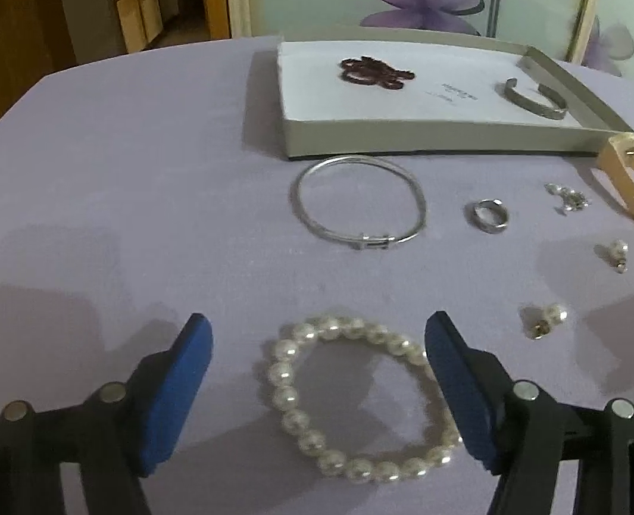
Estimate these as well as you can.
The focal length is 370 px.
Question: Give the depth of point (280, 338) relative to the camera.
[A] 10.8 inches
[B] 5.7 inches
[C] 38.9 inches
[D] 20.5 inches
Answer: B

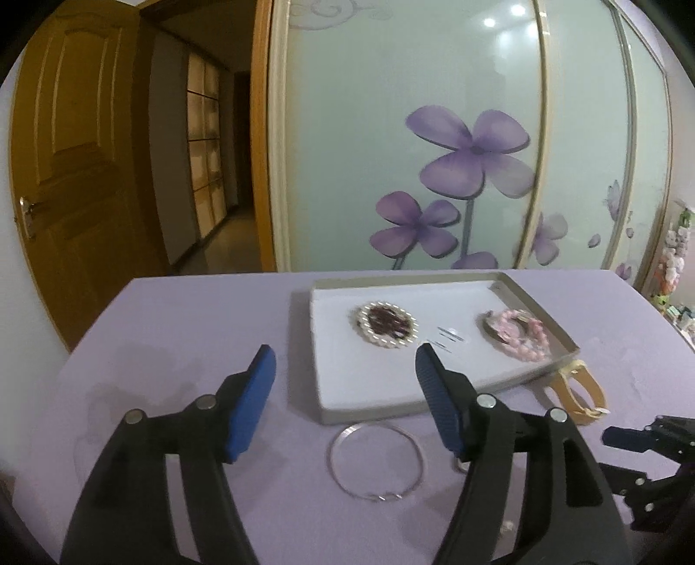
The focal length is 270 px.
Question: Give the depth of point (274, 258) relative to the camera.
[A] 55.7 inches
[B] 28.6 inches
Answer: B

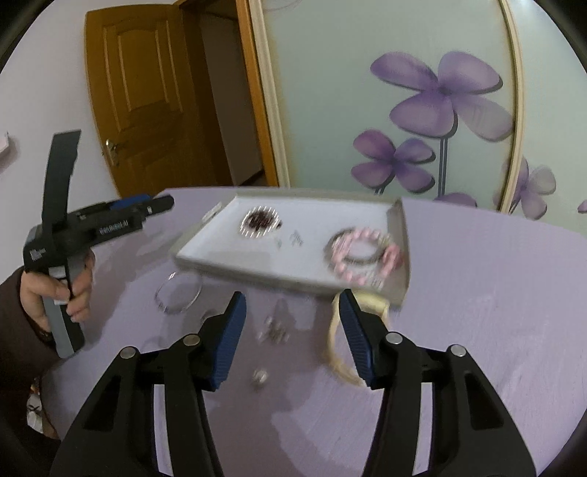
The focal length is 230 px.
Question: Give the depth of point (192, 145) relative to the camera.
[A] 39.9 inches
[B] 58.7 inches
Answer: B

